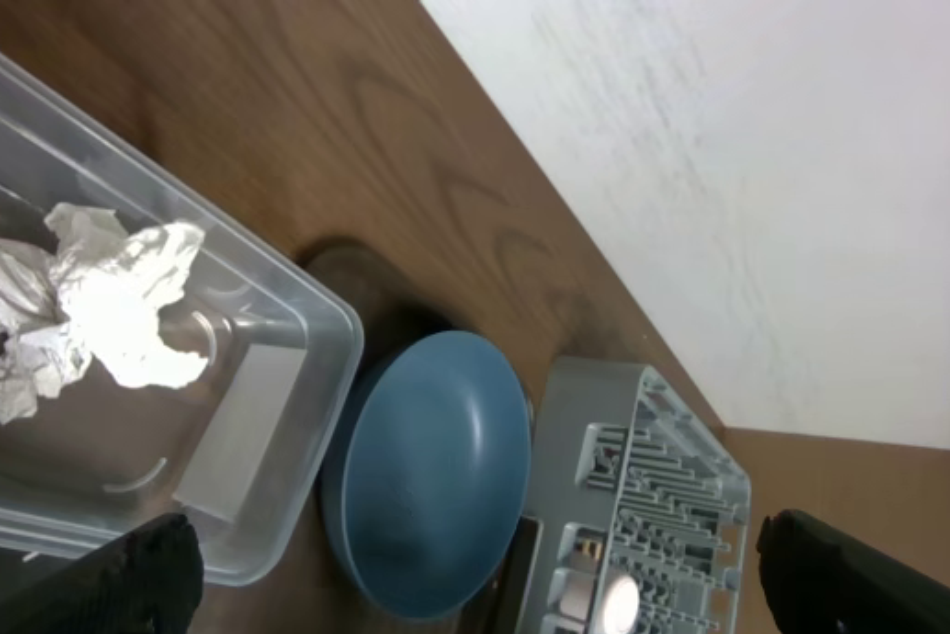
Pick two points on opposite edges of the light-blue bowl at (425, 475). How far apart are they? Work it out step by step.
Physical span: about 19.8 cm
Edges: (380, 607), (476, 335)
Apparent span = sqrt((476 - 380)^2 + (607 - 335)^2) = 288 px
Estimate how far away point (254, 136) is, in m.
0.36
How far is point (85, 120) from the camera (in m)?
0.20
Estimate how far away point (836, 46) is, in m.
0.40
